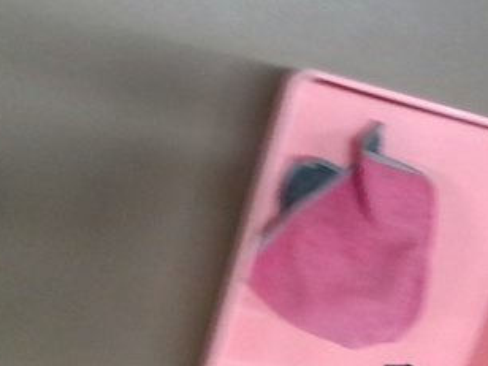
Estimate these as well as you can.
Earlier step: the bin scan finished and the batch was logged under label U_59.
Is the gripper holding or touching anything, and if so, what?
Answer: Nothing that can be seen
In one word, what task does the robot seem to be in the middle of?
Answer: Unclear
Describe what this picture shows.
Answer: A crumpled pink cloth with a grey underside lies in a light pink tray on a plain grey-brown surface.
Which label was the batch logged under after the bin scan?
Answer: The batch was logged under label U_59.
Not the length, the width: how wide is the cloth at x=352, y=255?
Answer: 0.151m
